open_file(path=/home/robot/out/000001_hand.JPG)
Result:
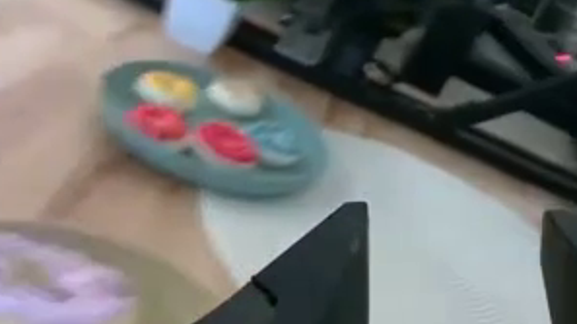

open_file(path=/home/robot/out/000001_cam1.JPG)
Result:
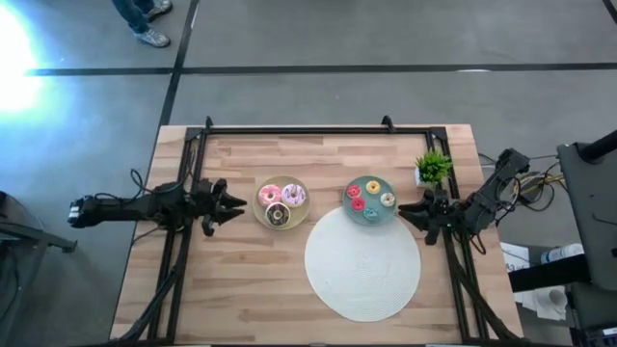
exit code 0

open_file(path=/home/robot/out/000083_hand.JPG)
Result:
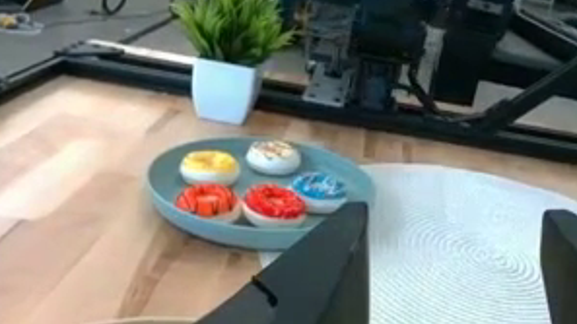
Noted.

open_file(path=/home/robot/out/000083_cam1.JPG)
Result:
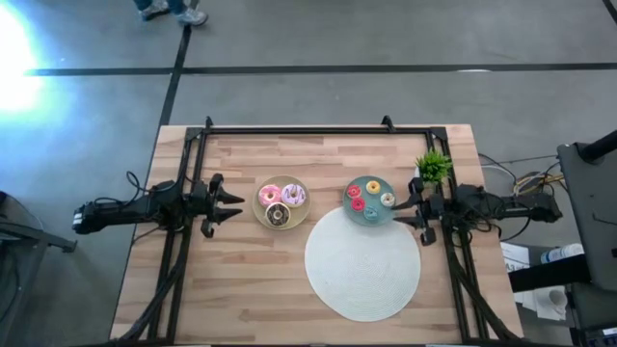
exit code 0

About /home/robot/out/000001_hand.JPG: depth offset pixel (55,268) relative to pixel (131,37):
-25.2 cm
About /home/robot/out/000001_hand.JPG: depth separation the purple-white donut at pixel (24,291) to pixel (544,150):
43.6 cm
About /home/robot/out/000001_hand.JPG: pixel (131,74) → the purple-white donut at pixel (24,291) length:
23.0 cm
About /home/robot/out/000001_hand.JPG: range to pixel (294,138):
45.9 cm
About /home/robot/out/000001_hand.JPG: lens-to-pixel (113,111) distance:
40.7 cm
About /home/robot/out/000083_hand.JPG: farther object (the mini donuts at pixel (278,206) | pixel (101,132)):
Pixel (101,132)
